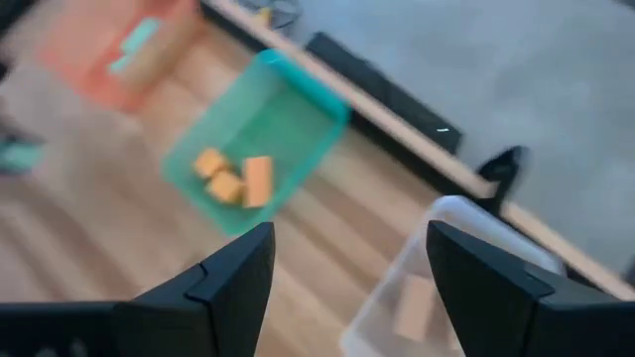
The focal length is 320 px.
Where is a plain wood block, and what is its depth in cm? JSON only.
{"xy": [415, 306], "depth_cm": 33.3}
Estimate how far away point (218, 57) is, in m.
0.450
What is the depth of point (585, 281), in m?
0.338
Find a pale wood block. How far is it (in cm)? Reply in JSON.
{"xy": [210, 164], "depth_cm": 38.9}
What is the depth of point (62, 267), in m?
0.413
